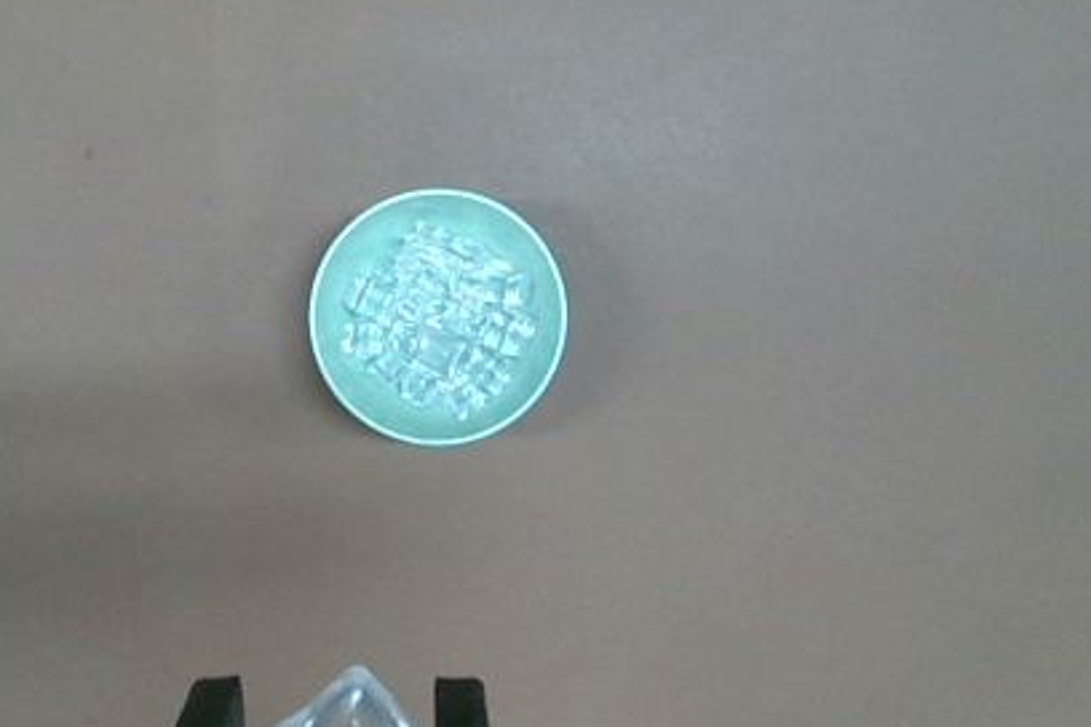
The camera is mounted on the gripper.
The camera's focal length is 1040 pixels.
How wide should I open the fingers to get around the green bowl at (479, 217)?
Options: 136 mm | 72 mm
136 mm
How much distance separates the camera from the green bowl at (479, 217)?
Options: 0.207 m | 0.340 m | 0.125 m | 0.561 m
0.561 m
